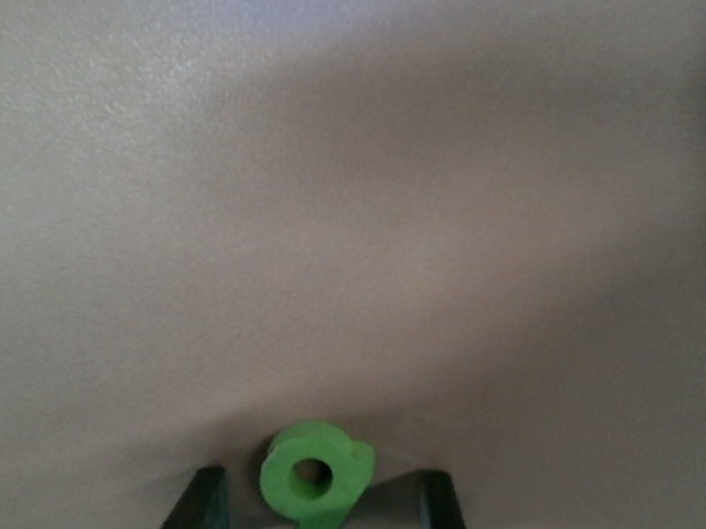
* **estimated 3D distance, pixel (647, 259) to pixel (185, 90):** 105 mm.
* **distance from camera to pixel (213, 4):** 126 mm.
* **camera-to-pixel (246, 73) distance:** 129 mm.
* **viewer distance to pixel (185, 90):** 130 mm.
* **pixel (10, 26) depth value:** 129 mm.
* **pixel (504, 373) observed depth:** 144 mm.
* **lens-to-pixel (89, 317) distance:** 145 mm.
